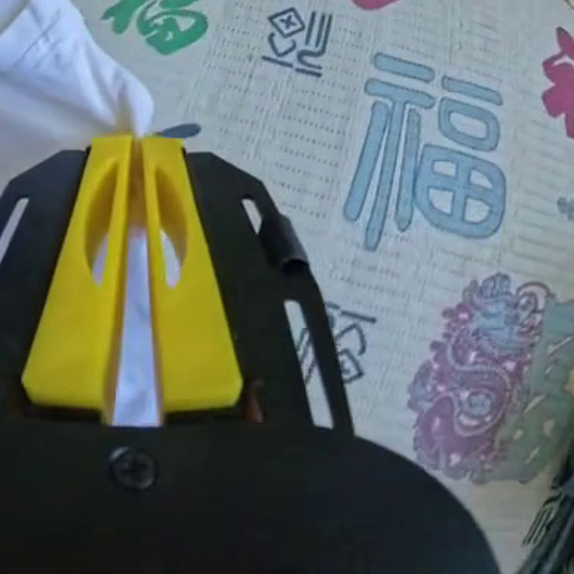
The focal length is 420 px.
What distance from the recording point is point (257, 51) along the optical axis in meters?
0.364

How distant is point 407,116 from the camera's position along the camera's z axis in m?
0.384

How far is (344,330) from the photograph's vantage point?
37.5 cm

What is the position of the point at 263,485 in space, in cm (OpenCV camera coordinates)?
(-0.1, 2.7, 5.7)

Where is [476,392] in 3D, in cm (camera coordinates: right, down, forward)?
(18.1, 10.5, 39.5)

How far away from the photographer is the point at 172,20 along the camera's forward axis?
1.150 ft

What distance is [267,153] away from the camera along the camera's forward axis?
0.365m

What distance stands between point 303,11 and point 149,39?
164 millimetres

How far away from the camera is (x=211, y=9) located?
0.357m

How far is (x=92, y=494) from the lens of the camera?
0.160 feet

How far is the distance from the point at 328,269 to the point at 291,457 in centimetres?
31.7

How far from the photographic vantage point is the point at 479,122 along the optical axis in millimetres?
398

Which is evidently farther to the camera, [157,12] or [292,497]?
[157,12]

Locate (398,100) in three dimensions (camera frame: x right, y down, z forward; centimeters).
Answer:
(11.6, -16.8, 38.3)

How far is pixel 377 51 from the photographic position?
38.1cm

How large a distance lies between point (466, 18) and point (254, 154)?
0.968 ft

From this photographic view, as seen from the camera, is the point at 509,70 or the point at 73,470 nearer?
the point at 73,470

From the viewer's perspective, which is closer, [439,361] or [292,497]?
[292,497]

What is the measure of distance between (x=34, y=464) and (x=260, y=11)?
43.5cm

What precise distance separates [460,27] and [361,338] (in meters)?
0.335

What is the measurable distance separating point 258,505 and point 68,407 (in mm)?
32
